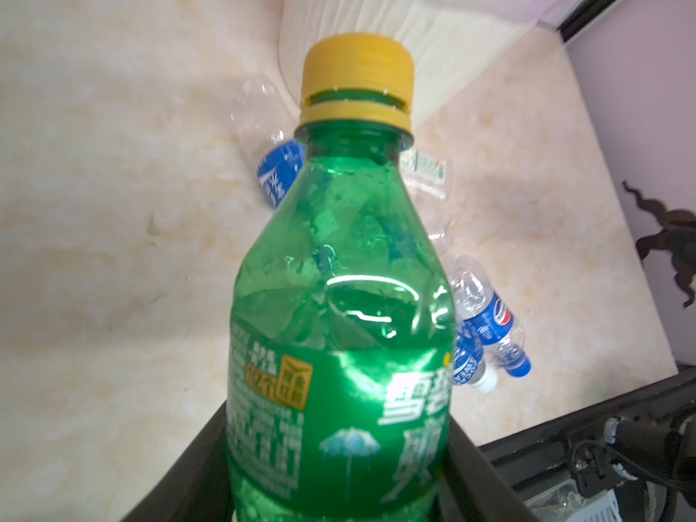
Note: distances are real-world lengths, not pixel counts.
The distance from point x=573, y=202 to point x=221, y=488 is sixty-six centimetres.
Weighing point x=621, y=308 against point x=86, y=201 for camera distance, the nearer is point x=86, y=201.
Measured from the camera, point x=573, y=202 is fifty-five centimetres away.
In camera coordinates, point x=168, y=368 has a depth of twenty-four centimetres.
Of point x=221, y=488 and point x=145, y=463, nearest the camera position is point x=221, y=488.
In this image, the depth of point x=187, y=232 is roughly twenty-seven centimetres.
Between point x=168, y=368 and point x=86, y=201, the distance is sixteen centimetres.
